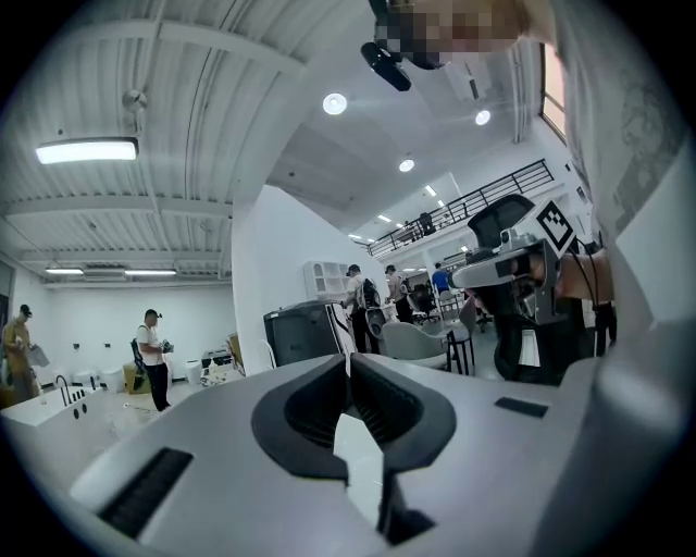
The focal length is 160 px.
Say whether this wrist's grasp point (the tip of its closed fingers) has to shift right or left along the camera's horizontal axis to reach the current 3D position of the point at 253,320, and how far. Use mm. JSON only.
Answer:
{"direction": "left", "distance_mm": 927}

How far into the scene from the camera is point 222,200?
1.74 m

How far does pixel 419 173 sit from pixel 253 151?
507.1cm

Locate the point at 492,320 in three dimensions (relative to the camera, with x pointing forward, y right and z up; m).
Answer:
(2.075, 2.287, -0.662)

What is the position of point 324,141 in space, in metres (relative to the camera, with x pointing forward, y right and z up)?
(3.560, -0.610, 3.597)

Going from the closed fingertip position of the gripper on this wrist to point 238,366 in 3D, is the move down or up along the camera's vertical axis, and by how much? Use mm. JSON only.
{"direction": "down", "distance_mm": 953}

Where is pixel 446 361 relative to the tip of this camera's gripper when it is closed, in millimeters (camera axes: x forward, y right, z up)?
(827, 652, -504)

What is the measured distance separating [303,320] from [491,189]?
5562mm

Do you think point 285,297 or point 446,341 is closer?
point 446,341

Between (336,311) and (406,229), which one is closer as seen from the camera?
(336,311)

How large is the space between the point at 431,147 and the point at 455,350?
5.20 m

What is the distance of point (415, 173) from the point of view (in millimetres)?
4504

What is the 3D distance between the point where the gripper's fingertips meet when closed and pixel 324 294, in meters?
2.69

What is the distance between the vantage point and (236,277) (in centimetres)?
144.3

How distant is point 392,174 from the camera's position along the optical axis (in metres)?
4.66

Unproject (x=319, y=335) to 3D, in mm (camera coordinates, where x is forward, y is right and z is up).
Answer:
(1331, -242, -480)

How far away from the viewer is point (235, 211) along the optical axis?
1558 mm

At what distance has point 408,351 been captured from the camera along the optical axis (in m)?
0.96

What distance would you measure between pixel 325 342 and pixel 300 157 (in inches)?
188.90

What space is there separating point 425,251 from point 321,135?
14.558 feet

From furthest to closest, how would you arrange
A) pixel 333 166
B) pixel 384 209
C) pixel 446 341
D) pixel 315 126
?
pixel 384 209
pixel 333 166
pixel 315 126
pixel 446 341

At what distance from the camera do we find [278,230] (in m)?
2.66

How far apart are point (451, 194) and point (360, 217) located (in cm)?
357.4

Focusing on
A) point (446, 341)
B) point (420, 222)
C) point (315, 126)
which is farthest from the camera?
point (420, 222)

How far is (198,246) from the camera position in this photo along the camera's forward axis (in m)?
2.49

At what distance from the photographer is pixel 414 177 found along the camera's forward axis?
15.310 feet

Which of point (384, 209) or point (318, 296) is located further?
point (384, 209)
